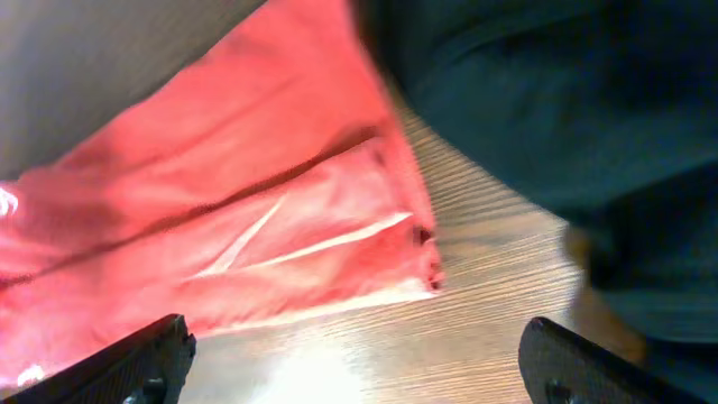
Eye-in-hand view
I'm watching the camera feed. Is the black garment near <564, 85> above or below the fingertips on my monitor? above
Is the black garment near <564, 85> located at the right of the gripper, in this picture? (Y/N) Y
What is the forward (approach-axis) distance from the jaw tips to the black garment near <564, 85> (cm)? 7.4 cm
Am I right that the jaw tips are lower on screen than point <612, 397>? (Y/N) N
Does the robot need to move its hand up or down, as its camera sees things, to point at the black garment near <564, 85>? up
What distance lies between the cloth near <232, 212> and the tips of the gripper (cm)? 18.0 cm
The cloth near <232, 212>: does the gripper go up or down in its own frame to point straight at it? down
